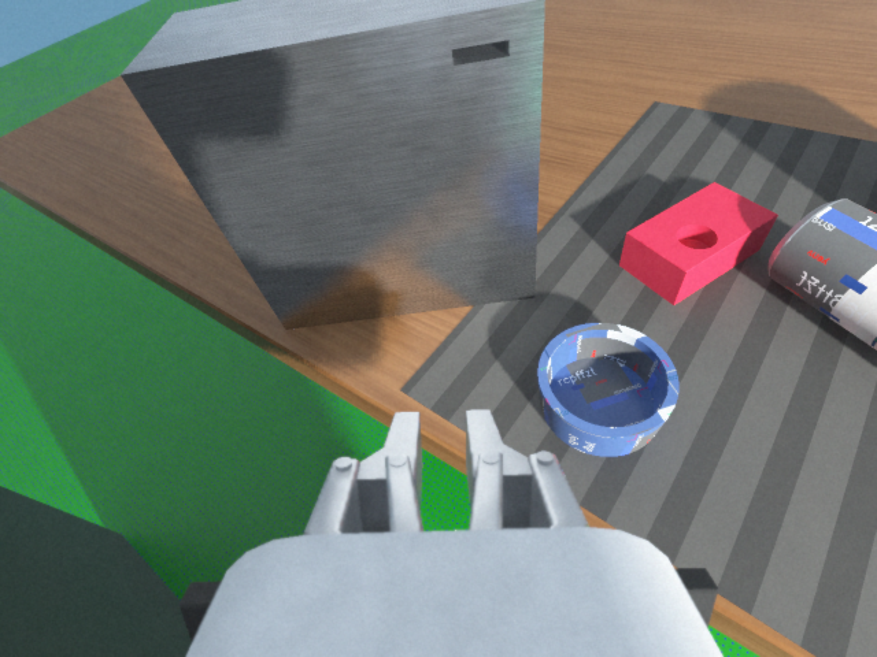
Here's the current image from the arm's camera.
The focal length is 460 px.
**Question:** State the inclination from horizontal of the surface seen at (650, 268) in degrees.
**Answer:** 90 degrees

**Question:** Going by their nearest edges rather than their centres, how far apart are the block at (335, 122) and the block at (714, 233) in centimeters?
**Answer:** 5.9 cm

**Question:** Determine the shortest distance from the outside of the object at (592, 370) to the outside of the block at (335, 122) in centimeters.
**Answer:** 4.9 cm

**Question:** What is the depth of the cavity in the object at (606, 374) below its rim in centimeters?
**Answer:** 2.4 cm

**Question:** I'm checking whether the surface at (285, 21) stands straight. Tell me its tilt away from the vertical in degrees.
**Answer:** 90 degrees

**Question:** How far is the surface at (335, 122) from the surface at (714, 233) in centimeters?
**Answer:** 22.6 cm

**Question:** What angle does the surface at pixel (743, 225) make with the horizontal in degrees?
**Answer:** 1 degree

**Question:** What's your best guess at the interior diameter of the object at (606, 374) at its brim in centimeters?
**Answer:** 5.7 cm

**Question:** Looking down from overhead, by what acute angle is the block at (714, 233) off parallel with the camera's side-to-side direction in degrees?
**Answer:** 31 degrees

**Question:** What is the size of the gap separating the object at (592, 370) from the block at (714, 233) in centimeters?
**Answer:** 5.1 cm

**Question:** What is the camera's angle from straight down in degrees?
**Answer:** 39 degrees

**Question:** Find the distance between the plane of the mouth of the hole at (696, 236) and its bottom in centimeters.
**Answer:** 1.2 cm

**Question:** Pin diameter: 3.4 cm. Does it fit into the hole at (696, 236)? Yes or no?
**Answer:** no

